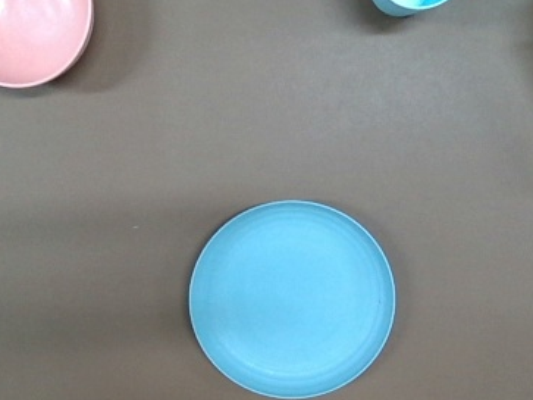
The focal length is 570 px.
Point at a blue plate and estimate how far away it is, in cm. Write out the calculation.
Location: (294, 297)
Edge pixels: (188, 300), (395, 300)
Apparent span = 395 - 188 = 207 px
Real span ~ 20.5 cm
Distance = focal length * real span / apparent span = 570 * 20.5 / 207 = 56.4 cm
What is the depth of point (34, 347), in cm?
59.6
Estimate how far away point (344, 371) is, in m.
0.581
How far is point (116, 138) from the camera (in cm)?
54.6
